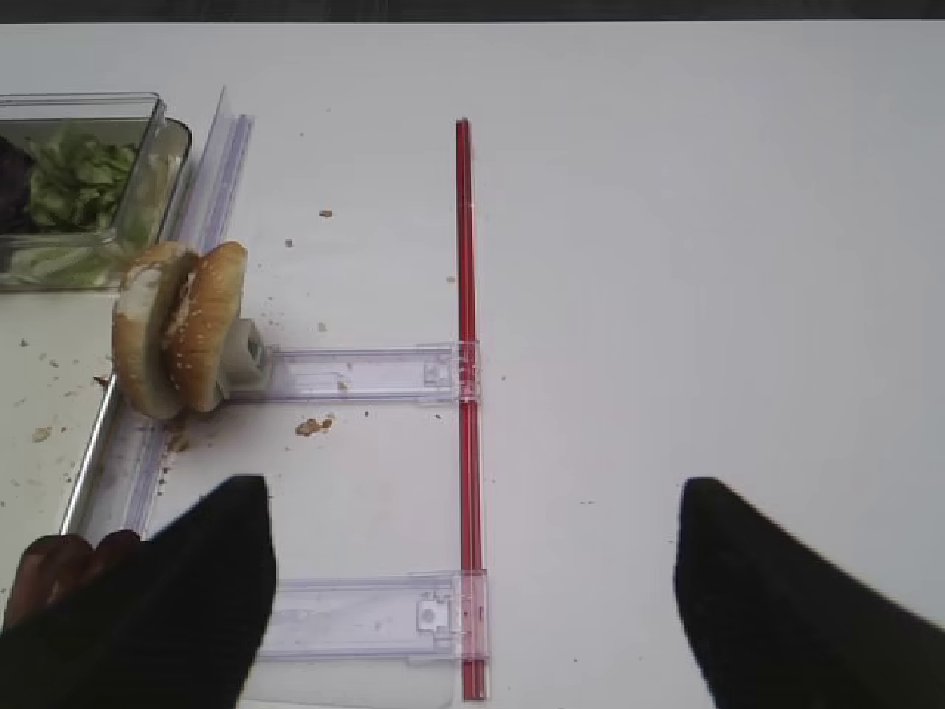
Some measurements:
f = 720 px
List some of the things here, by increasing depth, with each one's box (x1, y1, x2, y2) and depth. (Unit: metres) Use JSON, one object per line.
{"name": "clear plastic rail", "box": [258, 572, 487, 662], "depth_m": 0.329}
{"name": "bread bun", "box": [165, 242, 247, 412], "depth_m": 0.332}
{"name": "bread bun", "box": [112, 242, 198, 419], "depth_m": 0.332}
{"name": "red strip", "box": [456, 118, 486, 700], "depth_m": 0.346}
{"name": "brown crumb", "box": [167, 431, 189, 452], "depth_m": 0.381}
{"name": "brown crumb", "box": [295, 414, 334, 437], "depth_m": 0.388}
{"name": "clear plastic rail", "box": [227, 343, 478, 403], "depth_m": 0.409}
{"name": "clear plastic container", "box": [0, 93, 190, 290], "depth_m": 0.456}
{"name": "green lettuce", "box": [27, 123, 136, 232], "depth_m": 0.456}
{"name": "clear plastic rail", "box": [176, 89, 254, 254], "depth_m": 0.478}

